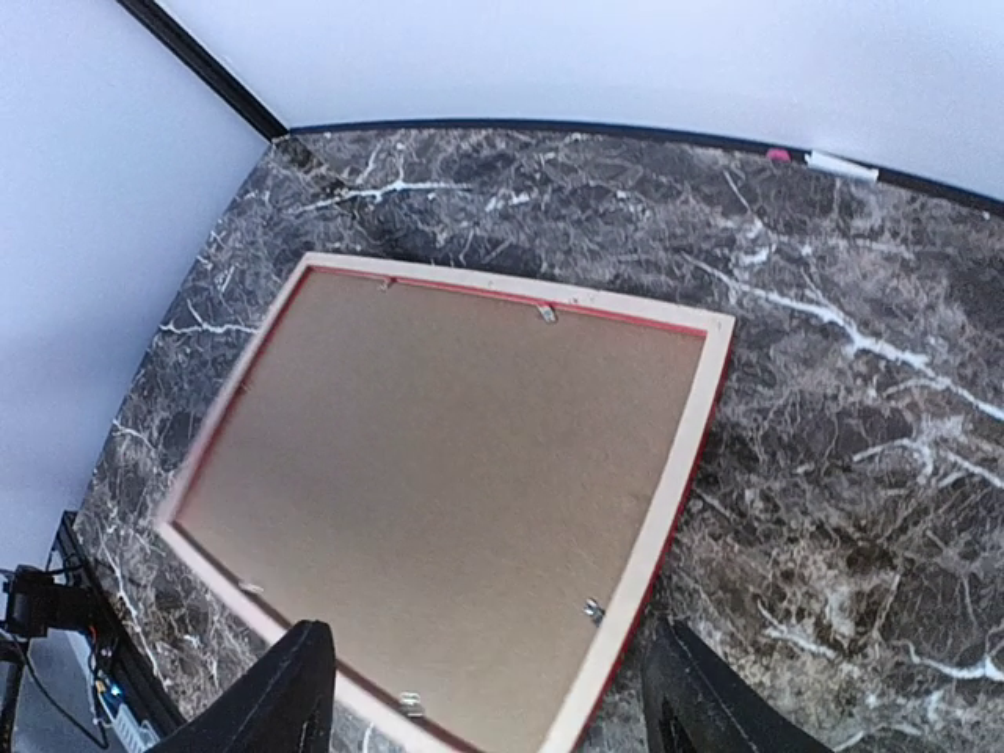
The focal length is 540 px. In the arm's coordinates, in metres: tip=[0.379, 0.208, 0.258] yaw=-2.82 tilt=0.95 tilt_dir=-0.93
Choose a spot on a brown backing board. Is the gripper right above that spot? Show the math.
Brown backing board: at (468, 451)
Where the gripper would land: (654, 618)
Error right in the picture ≈ -0.127 m
Error up in the picture ≈ 0.126 m
Picture right, in the arm's axes = (cos(yaw), sin(yaw)) = (cos(-2.82), sin(-2.82)) = (-0.949, -0.316)
Picture up, in the arm's axes = (-sin(yaw), cos(yaw)) = (0.316, -0.949)
Move = error right × picture right + error up × picture up = -0.127 × (-0.949, -0.316) + 0.126 × (0.316, -0.949) = (0.160, -0.079) m
New position = tip + move = (0.379, 0.208) + (0.160, -0.079) = (0.539, 0.129) m
Distance to move = √(0.160² + (-0.079)²) = 0.178 m
Lined up (within 0.02 m)? 0.178 ≥ 0.02, so no
